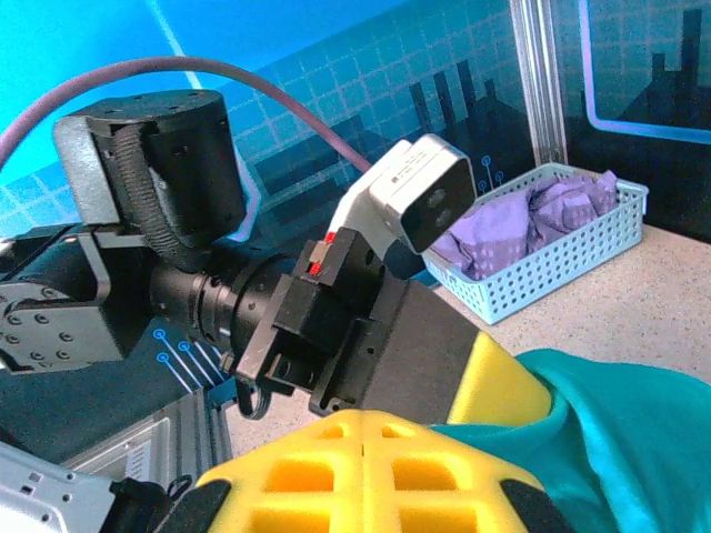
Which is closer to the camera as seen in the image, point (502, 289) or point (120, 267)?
point (120, 267)

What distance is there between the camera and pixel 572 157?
759mm

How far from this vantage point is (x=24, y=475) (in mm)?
345

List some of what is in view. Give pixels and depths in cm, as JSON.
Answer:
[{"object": "t-shirt", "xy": [633, 444], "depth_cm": 15.1}]

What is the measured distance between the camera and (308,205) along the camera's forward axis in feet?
2.226

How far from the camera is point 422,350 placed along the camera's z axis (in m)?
0.158

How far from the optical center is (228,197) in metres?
0.198

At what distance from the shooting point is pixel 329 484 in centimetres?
7.1

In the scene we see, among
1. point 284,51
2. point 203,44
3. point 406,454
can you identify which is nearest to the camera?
point 406,454

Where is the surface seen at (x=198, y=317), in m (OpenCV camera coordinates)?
(-0.075, 0.022, 0.205)

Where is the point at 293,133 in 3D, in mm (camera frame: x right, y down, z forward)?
(-92, -199, 629)

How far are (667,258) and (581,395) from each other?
56.7 centimetres

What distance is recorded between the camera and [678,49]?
0.519m

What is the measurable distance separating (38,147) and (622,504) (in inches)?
24.18

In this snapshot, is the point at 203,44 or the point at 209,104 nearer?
the point at 209,104

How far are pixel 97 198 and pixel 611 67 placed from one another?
2.241 feet

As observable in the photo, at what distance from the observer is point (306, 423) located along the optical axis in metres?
0.585

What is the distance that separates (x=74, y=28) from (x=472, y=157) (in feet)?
1.915
